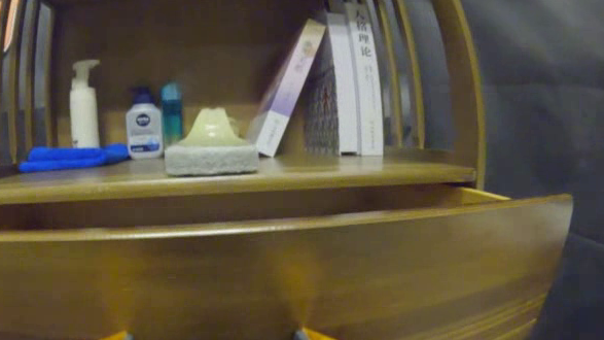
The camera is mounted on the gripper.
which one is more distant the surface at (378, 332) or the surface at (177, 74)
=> The surface at (177, 74)
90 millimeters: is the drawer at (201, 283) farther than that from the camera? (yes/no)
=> Yes
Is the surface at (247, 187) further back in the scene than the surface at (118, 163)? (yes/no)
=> No
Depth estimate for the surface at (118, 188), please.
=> Approx. 216 millimeters
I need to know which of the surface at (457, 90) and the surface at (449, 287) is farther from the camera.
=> The surface at (457, 90)
